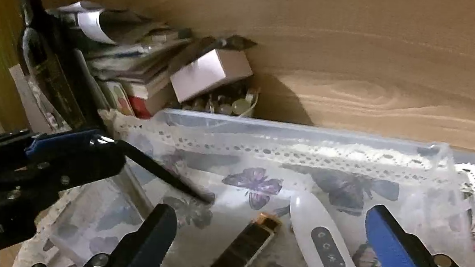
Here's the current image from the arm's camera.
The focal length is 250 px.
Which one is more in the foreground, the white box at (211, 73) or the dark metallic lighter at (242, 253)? the dark metallic lighter
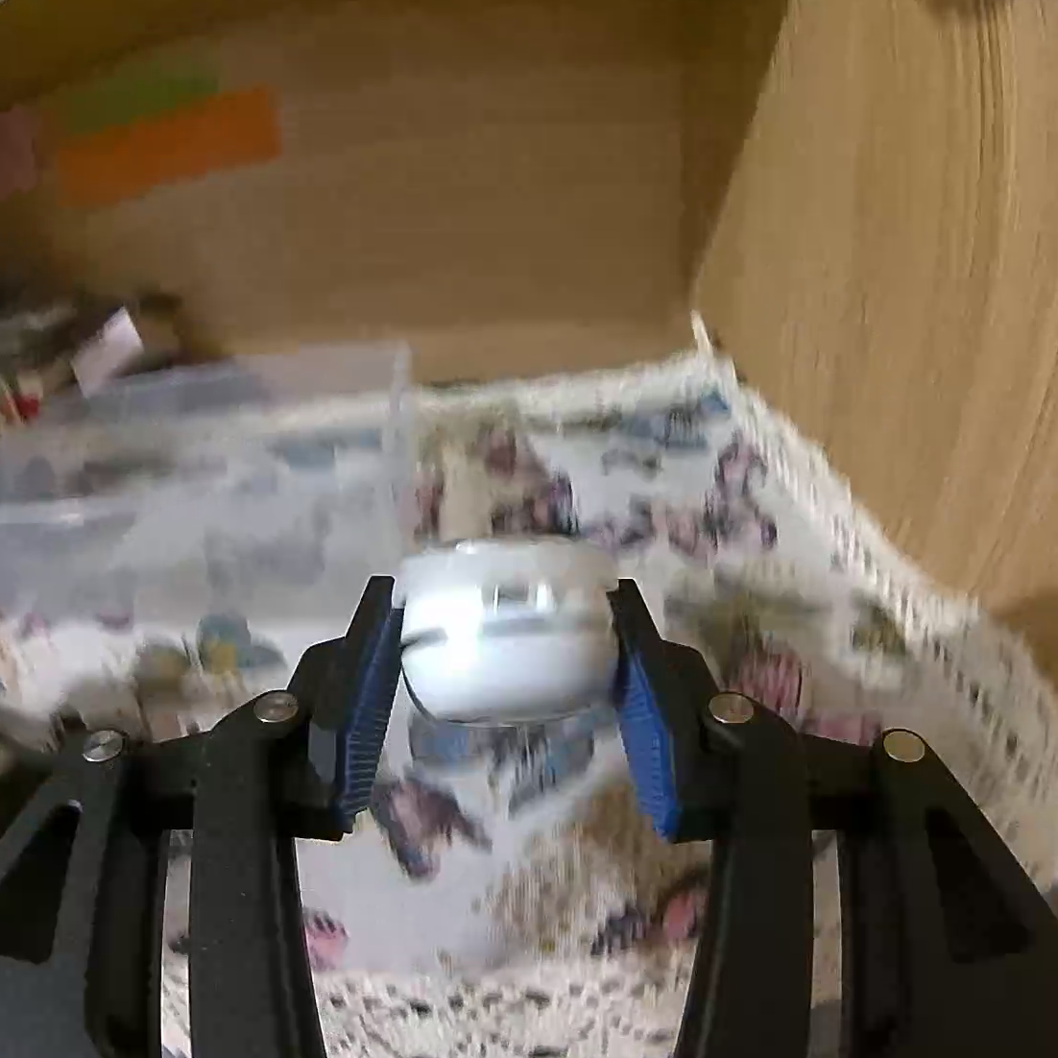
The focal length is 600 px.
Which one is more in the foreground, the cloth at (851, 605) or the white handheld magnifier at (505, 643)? the white handheld magnifier
